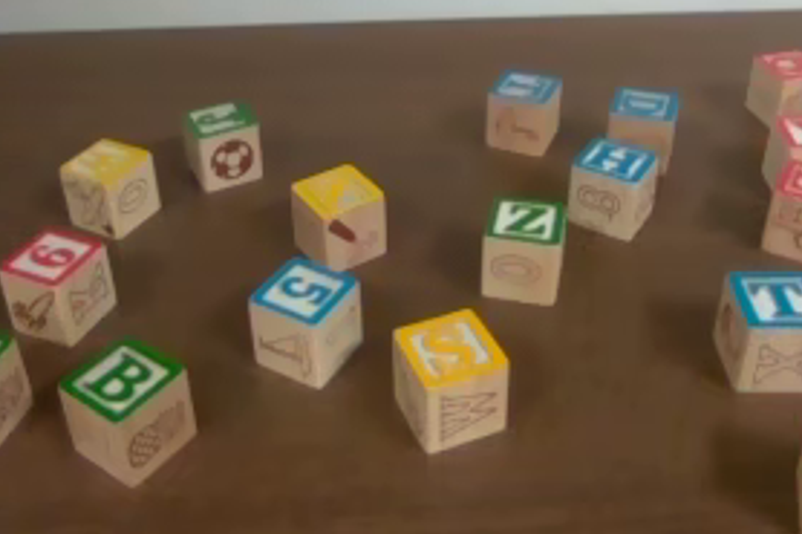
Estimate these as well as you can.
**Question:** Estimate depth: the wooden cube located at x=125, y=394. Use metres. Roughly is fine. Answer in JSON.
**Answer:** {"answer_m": 0.30}

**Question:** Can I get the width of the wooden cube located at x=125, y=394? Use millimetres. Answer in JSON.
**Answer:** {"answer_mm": 44}

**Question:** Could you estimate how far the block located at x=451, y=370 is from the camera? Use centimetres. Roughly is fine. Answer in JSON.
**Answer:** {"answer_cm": 30}

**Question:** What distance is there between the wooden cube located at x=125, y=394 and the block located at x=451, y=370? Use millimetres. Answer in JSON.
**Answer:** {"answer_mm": 104}

